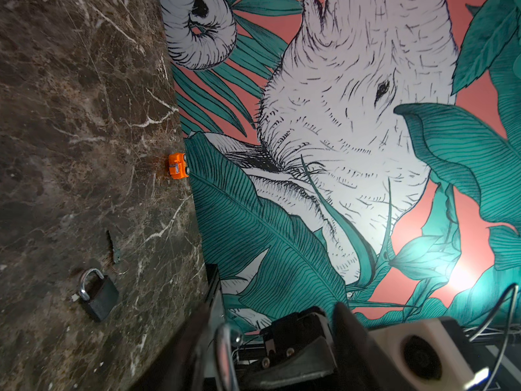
which direction in depth does the orange toy car travel to get to the small dark padlock: farther from the camera or closer to it? -> Closer.
Compared with the orange toy car, is the small dark padlock down or up in the picture? -> Down.
Is the small dark padlock located left or right of the gripper in the camera view? -> Left.
Gripper needs clearance from the orange toy car. Right or left? -> Right.
